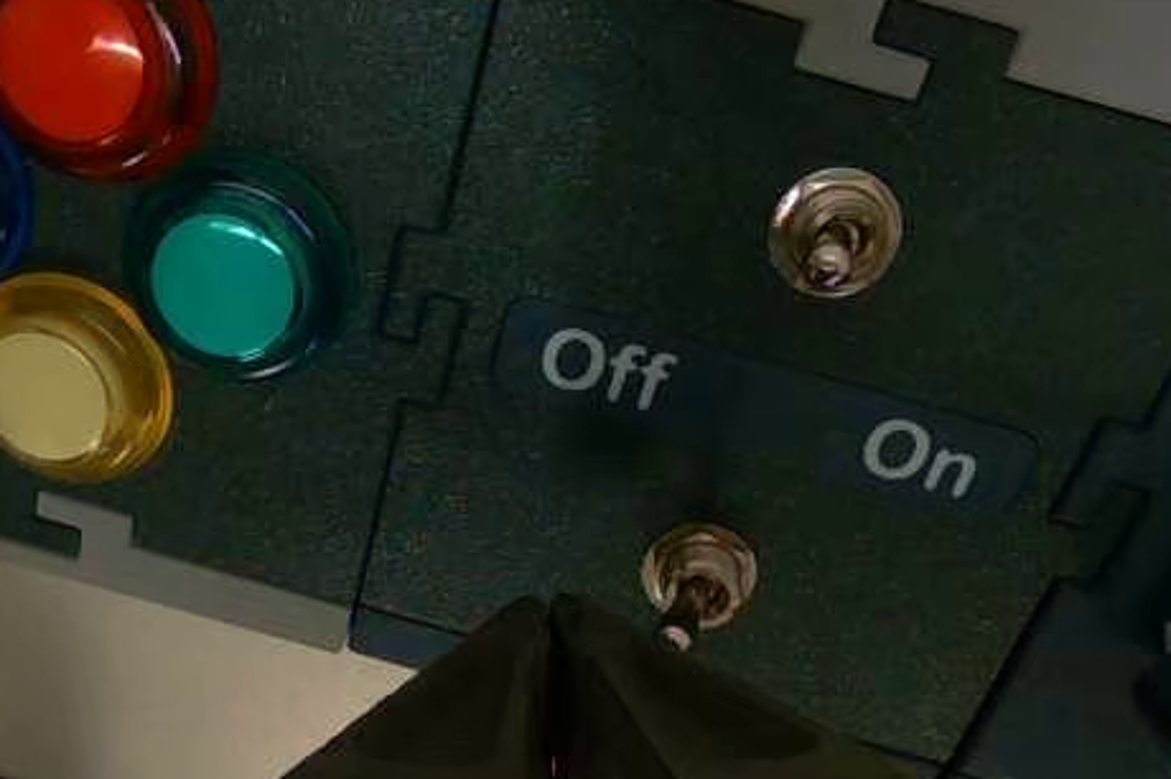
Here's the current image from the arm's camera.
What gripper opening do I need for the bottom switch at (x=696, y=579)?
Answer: 0.7 inches
